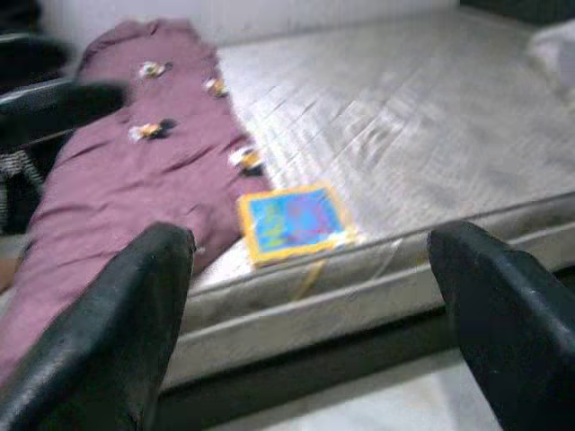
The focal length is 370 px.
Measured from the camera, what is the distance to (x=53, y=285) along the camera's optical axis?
0.563 meters

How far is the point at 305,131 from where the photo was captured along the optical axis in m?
0.918

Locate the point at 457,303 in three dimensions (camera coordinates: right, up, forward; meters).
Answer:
(0.042, -0.022, 0.089)

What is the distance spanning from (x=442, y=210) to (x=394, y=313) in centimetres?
20.8

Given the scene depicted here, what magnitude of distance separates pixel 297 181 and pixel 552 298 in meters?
0.700

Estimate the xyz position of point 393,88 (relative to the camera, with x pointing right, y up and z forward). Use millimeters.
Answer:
(317, 365, 1078)

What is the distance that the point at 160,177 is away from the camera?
0.776 metres

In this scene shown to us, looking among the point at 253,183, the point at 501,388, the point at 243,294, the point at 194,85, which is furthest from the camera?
the point at 194,85

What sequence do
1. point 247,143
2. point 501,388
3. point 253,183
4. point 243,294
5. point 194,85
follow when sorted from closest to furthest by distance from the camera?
point 501,388
point 243,294
point 253,183
point 247,143
point 194,85

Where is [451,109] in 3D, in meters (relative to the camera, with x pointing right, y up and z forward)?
(0.426, 0.264, 0.944)

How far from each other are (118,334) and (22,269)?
2.350 feet

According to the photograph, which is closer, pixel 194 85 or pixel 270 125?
pixel 270 125

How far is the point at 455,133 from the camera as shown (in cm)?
85.2

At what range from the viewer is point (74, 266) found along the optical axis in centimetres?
58.9

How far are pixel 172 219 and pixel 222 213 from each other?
3.52 inches

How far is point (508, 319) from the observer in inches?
2.72

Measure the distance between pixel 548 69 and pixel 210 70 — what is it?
1.033 metres

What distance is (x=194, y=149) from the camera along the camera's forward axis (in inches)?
33.43

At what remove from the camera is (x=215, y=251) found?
23.73 inches

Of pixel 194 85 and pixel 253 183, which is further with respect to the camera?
pixel 194 85

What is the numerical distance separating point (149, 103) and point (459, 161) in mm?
848

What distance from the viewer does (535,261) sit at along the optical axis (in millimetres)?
72
